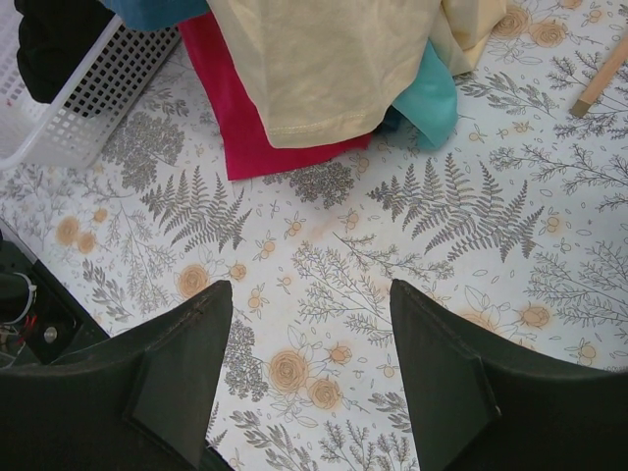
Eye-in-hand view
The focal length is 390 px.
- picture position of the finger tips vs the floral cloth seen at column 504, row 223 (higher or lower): Lower
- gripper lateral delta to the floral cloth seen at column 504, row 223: Right by 17.2cm
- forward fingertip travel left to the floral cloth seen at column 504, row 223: 15.3cm
